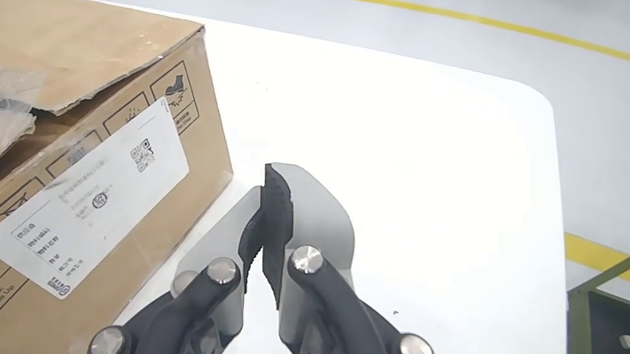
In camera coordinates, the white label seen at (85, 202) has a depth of 0.185 m.
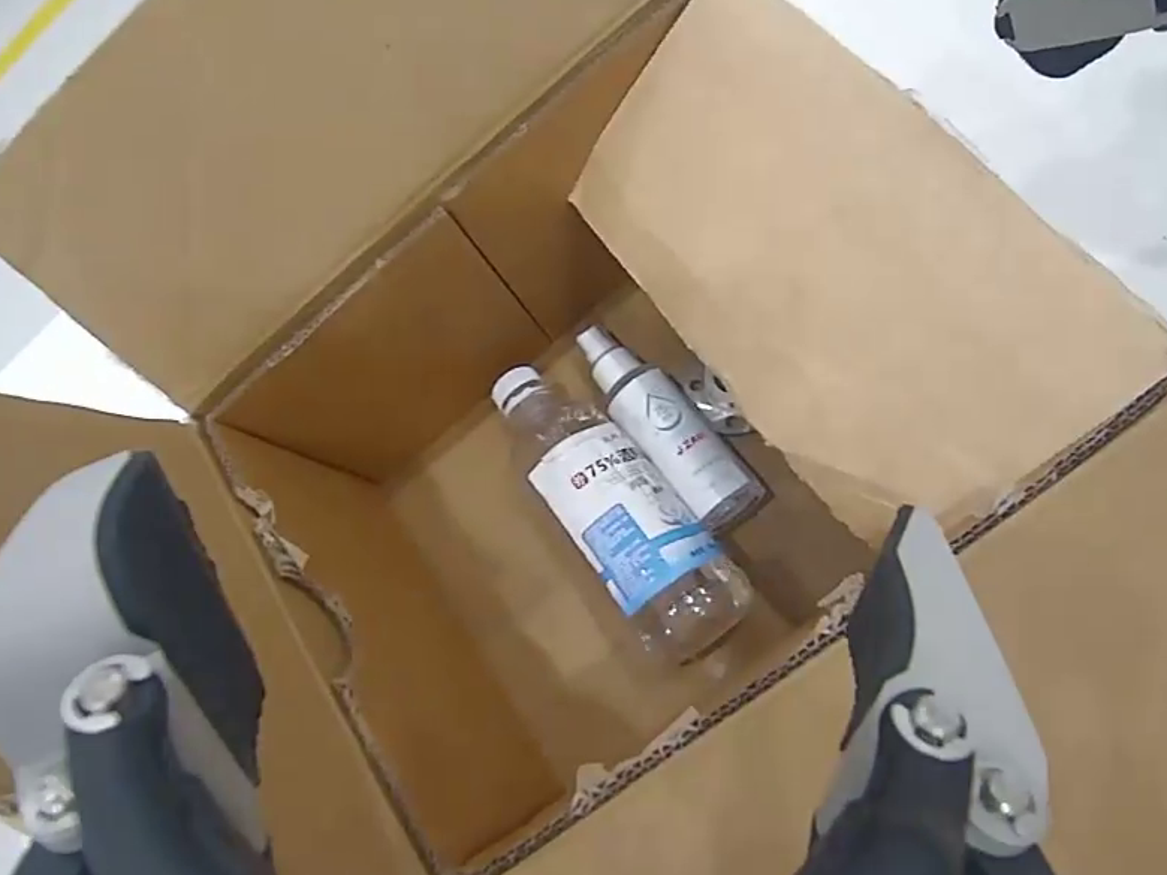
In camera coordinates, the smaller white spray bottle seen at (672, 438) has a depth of 0.373 m.
